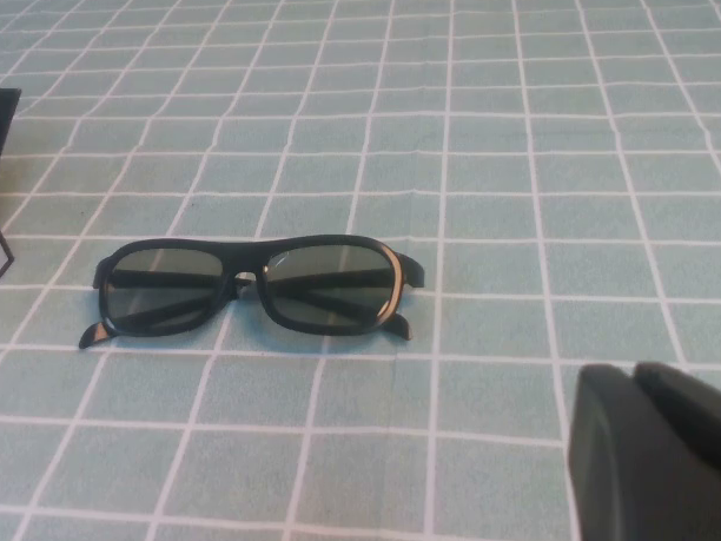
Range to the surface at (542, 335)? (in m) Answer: 0.300
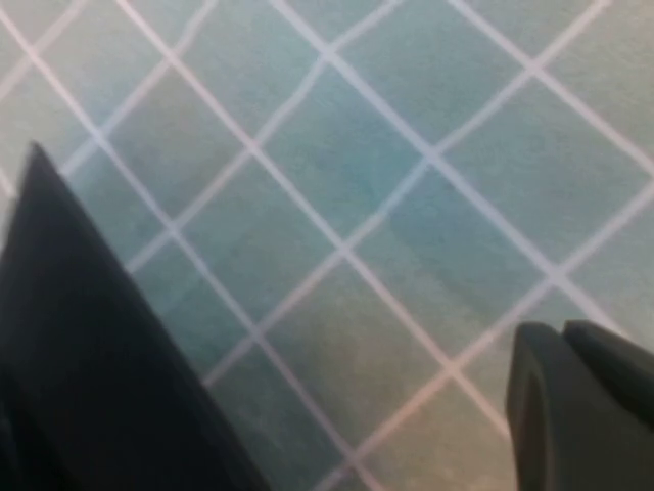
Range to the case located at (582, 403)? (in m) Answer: 0.086
